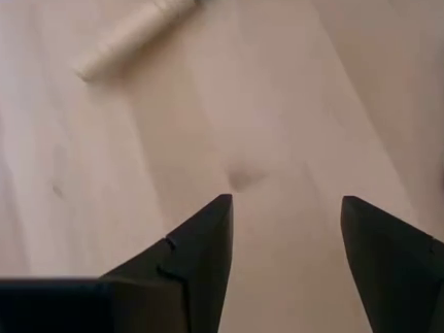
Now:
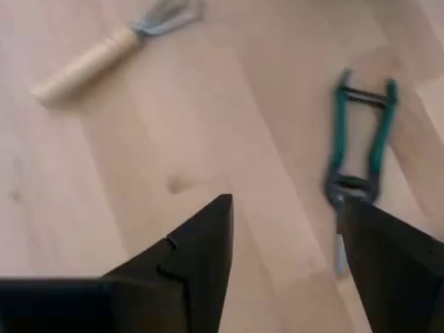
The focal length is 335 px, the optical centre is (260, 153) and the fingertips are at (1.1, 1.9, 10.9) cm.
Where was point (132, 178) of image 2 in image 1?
[185, 170]
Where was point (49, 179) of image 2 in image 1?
[92, 171]
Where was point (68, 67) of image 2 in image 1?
[112, 35]
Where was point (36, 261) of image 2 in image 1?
[77, 264]
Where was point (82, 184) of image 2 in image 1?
[128, 176]
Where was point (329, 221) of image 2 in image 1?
out of view
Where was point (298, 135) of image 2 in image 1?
[408, 111]
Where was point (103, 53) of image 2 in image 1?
[152, 16]
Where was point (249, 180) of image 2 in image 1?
[339, 174]
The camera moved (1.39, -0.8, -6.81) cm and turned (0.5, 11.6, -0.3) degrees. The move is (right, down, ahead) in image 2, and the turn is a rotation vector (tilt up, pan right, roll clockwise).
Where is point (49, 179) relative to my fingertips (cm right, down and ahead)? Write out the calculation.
Same point in image 1: (92, 171)
Lens distortion: small
Corrected for the turn = (92, 171) rotated by (-0.5, -11.6, 0.3) degrees = (-4, 175)
Parallax in x = -4 - 49 = -53 px
Pixels from centre = -4 - 260 = -264 px
Depth = (focal length · move right - pixels from centre · move ahead) / parallax = (335 · 1.39 - (-264) · (-6.81)) / (-53) = (465.65 - 1797.84) / (-53) = -1332.19 / (-53) = 25.1 cm
Right of the camera = (x - centre x) · depth / focal length = (49 - 260) · 25.1 / 335 = -15.8 cm
Down from the camera = (y - centre y) · depth / focal length = (179 - 153) · 25.1 / 335 = 1.9 cm
From the fingertips = (right, down, depth) - fingertips = (-15.8, 1.9, 25.1) - (1.1, 1.9, 10.9) = (-16.9, 0.0, 14.2) cm
Would the fingertips close on that exact spot? no
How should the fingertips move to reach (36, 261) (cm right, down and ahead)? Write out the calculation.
Same point in image 1: (77, 264)
Lens distortion: small
Corrected for the turn = (77, 264) rotated by (-0.5, -11.6, 0.3) degrees = (-25, 283)
Parallax in x = -25 - 36 = -61 px
Pixels from centre = -25 - 260 = -285 px
Depth = (focal length · move right - pixels from centre · move ahead) / parallax = (335 · 1.39 - (-285) · (-6.81)) / (-61) = (465.65 - 1940.85) / (-61) = -1475.2 / (-61) = 24.2 cm
Right of the camera ≈ -16.4 cm
Down from the camera ≈ 7.8 cm
From the fingertips = (right, down, depth) - fingertips = (-16.4, 7.8, 24.2) - (1.1, 1.9, 10.9) = (-17.5, 5.9, 13.3) cm
Would the fingertips close on that exact spot? no
